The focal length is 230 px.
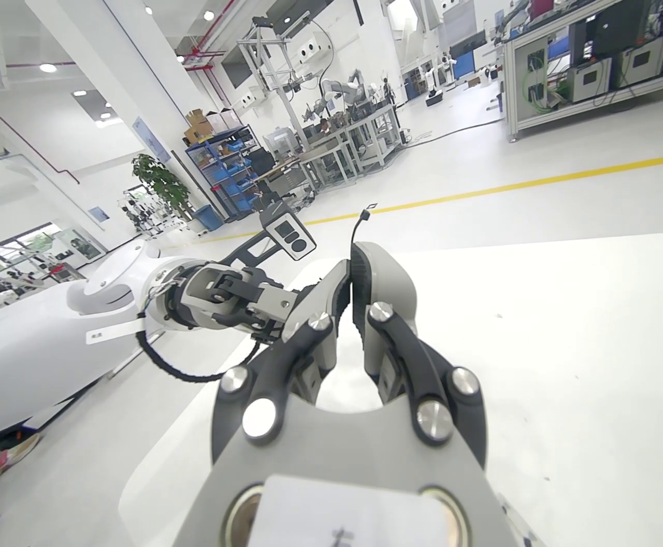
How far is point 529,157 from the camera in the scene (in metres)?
2.03

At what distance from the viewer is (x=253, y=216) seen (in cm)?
439.5

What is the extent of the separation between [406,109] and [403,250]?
5238 mm

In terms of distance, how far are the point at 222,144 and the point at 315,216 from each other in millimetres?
2234

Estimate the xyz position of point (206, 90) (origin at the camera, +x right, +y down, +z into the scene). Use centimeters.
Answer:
(-359.6, -409.7, 573.0)

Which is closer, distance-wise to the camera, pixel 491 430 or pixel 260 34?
pixel 491 430

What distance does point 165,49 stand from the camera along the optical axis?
10.845ft

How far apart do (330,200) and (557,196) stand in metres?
2.58

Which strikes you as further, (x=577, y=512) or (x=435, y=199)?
(x=435, y=199)

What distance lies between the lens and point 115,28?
295.7 cm

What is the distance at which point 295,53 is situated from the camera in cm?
483.0

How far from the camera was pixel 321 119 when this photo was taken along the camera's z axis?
11.862 feet

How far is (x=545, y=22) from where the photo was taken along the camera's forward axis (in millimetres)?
2009

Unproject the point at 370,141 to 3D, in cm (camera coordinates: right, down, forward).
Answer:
(31.0, -185.1, 370.6)

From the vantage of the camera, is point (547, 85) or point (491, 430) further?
point (547, 85)

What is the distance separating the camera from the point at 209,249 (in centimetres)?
369.9

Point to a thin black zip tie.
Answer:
(364, 215)

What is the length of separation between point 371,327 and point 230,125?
482.5cm
